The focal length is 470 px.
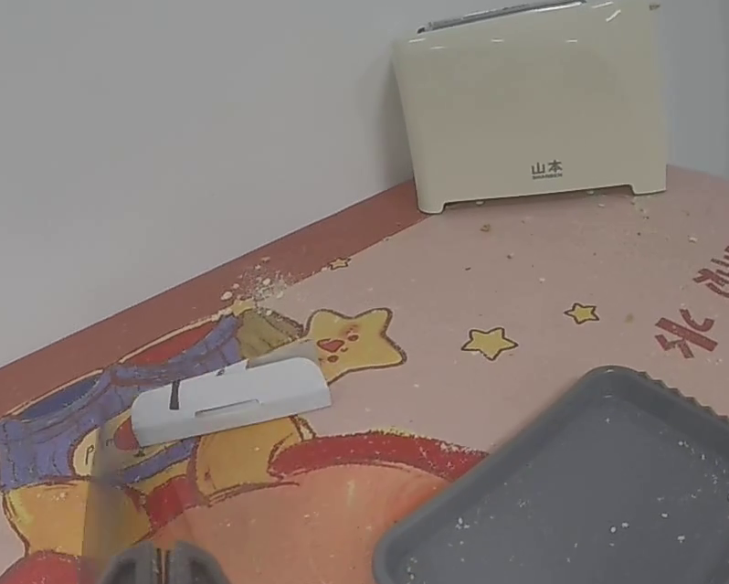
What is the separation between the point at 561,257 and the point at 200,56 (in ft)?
1.05

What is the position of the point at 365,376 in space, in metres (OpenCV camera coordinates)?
(0.002, 0.048, 0.278)

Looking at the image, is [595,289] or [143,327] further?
[143,327]

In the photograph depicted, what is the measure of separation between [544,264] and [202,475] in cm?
26.3

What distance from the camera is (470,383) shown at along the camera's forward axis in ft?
0.86

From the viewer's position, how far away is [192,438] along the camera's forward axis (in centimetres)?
24.9

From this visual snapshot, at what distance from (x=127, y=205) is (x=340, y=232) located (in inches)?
7.75

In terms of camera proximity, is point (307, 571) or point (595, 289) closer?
point (307, 571)

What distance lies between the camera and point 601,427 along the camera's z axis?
0.21 meters

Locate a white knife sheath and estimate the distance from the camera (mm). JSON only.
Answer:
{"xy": [231, 399], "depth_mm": 252}

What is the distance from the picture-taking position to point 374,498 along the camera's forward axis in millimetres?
207

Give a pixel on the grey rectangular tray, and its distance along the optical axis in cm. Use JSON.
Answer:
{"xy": [577, 567], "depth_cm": 15.8}

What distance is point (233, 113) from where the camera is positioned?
401 millimetres

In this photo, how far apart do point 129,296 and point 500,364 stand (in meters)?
0.32

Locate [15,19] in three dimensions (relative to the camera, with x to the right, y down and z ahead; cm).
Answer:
(-24.7, -22.2, 26.9)

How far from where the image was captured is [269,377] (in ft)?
0.86

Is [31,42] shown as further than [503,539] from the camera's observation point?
Yes

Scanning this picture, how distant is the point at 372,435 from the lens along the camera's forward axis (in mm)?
238

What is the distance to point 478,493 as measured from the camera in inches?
7.54
